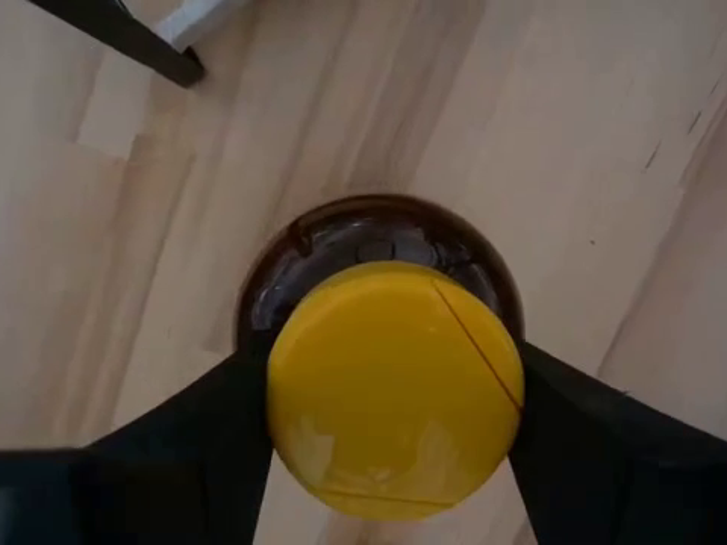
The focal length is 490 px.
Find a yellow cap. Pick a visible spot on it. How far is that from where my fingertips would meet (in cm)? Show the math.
Where the fingertips would meet: pixel (392, 362), depth ≈ 11.0 cm
Yellow cap: pixel (396, 386), depth ≈ 8.0 cm
Ahead = object depth - fingertip depth = 8.0 - 11.0 = -3.0 cm
Right of the fingertips ≈ -0.2 cm
Down from the fingertips ≈ -0.1 cm
Distance = sqrt(ahead^2 + right^2 + down^2) = sqrt((-3.0)^2 + (-0.2)^2 + (-0.1)^2) = 3.0 cm
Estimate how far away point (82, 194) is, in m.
0.206
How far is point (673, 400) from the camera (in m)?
0.229
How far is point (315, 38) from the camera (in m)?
0.195
